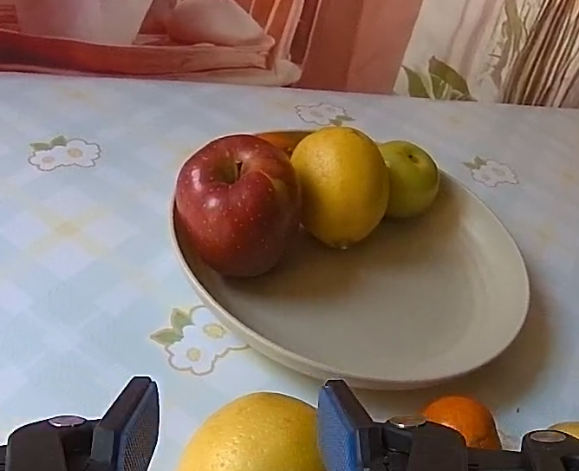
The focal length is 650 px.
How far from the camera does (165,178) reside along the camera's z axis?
388mm

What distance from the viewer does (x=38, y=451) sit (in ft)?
0.290

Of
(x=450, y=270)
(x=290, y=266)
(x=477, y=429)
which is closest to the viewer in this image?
(x=477, y=429)

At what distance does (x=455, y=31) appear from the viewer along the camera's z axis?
25.74 inches

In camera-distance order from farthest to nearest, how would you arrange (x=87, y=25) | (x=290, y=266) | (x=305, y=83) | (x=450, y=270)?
(x=305, y=83), (x=87, y=25), (x=450, y=270), (x=290, y=266)

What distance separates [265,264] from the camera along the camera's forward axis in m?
0.313

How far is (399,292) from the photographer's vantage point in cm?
34.9

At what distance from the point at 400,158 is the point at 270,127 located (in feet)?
0.398

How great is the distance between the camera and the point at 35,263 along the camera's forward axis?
311 mm

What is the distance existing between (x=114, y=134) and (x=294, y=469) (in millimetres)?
284

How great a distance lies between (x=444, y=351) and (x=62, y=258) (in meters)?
0.200

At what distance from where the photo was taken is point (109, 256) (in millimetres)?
327

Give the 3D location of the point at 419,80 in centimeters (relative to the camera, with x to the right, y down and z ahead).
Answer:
(14.4, -16.8, 68.6)

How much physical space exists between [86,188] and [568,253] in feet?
1.048

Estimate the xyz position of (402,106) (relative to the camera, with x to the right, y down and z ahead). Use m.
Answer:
(0.097, -0.109, 0.540)

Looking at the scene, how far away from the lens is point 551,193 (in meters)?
0.479

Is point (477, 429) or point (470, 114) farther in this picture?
point (470, 114)

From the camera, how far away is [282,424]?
0.683ft

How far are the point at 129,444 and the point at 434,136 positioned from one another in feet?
1.440

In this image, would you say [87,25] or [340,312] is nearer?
[340,312]

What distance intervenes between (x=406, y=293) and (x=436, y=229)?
64 millimetres

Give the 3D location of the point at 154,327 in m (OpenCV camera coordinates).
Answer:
(-0.063, 0.043, 0.298)

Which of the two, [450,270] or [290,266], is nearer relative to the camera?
[290,266]
